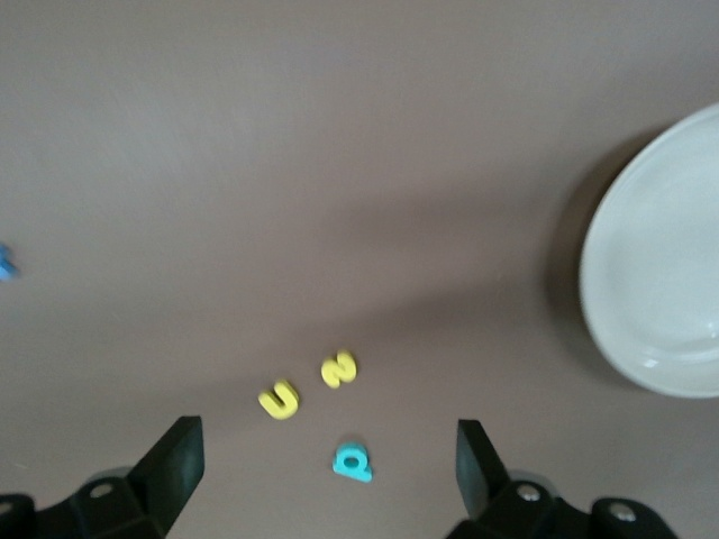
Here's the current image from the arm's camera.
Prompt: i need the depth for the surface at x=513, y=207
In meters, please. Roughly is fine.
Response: approximately 0.29 meters

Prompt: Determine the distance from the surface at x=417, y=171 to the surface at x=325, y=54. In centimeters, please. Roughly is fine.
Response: approximately 9 centimeters

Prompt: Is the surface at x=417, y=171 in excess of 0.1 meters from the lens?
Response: yes

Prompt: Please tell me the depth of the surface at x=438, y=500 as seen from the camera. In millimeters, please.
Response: approximately 349 millimeters

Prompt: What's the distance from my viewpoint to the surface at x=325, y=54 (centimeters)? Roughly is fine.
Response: approximately 27 centimeters

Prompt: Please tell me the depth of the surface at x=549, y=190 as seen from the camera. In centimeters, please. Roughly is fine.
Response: approximately 29 centimeters

